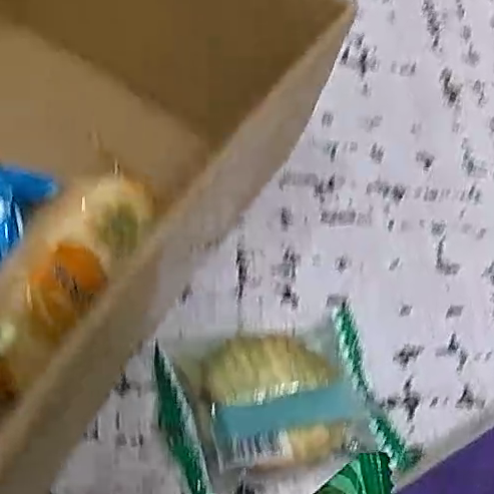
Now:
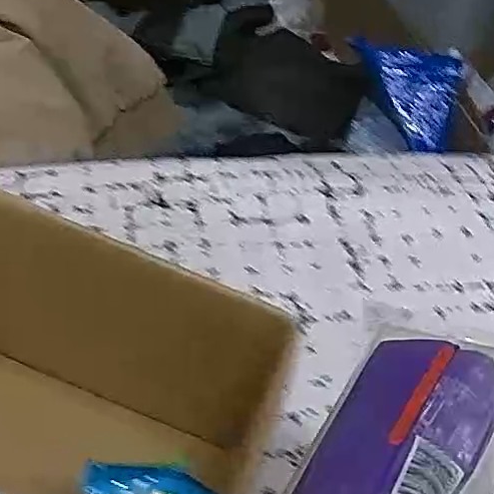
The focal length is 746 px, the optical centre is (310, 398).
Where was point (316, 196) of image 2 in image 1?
out of view
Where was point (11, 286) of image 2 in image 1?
out of view
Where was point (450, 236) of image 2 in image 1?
out of view
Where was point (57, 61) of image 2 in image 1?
out of view
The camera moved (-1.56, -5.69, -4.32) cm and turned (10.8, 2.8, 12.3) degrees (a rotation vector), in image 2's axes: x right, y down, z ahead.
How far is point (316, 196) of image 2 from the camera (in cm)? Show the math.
In image 1: out of view, so can't triangulate
Depth by eye ≈ 46.9 cm
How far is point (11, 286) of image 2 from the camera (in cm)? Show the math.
In image 1: out of view, so can't triangulate
Depth by eye ≈ 30.5 cm
